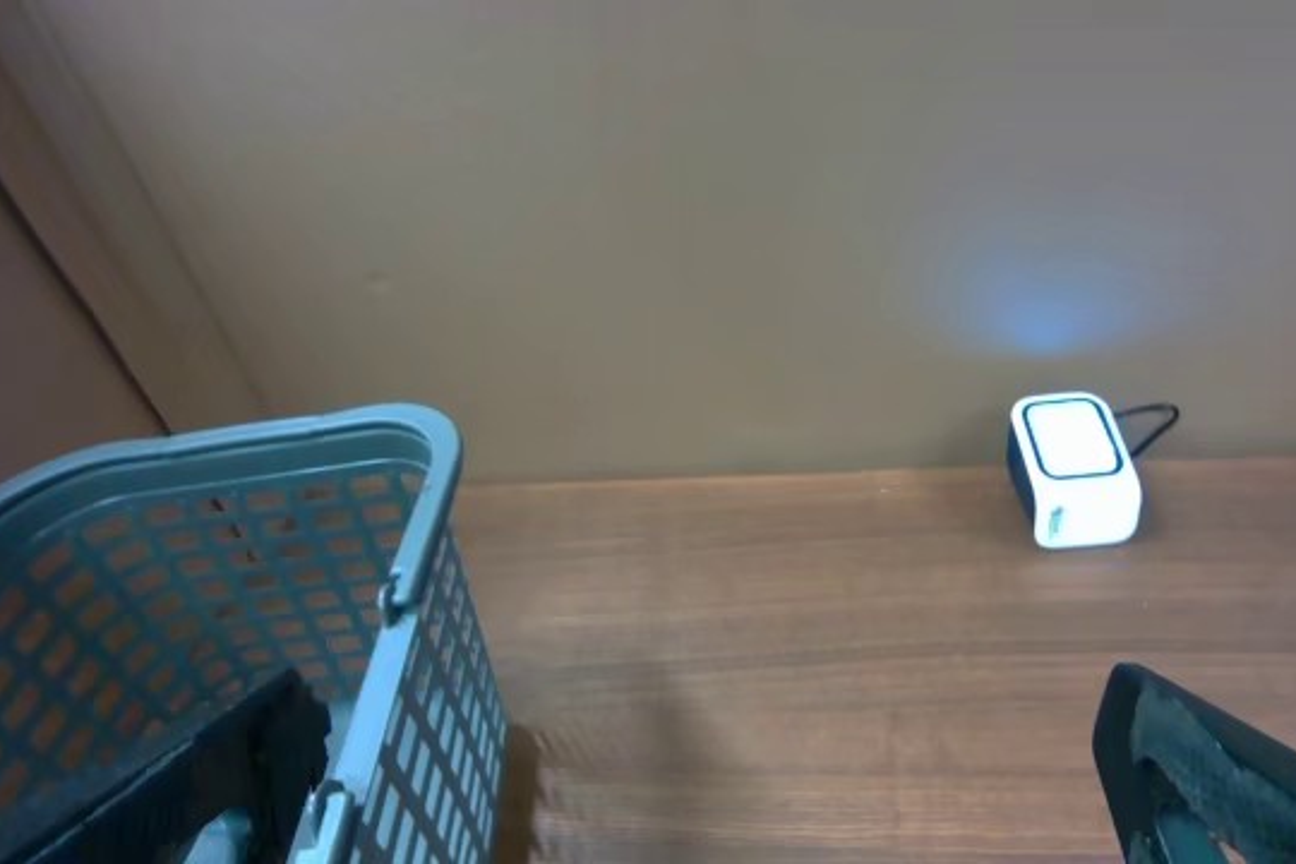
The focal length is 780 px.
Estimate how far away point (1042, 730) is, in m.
0.558
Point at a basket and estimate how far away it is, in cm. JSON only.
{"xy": [183, 562], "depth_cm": 52.7}
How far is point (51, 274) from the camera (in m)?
0.650
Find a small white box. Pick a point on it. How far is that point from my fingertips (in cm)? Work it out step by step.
Where the fingertips would meet: at (702, 708), depth ≈ 9.5 cm
Small white box: at (1069, 454), depth ≈ 68.1 cm
Forward = object depth - fingertip depth = 68.1 - 9.5 = 58.6 cm
Right of the fingertips ≈ 31.6 cm
Down from the fingertips ≈ -1.5 cm
Straight-line distance = √(forward² + right² + down²) = √(58.6² + 31.6² + (-1.5)²) = 66.6 cm
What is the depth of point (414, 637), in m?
0.346
